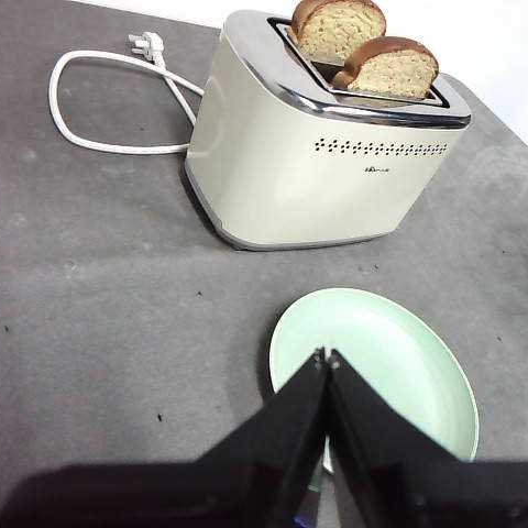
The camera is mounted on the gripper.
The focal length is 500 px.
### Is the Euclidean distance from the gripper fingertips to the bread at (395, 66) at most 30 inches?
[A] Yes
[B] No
[A] Yes

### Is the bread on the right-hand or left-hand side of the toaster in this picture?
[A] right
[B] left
[A] right

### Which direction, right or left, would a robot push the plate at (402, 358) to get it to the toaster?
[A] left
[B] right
[A] left

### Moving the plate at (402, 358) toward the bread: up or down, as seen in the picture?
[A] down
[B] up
[B] up

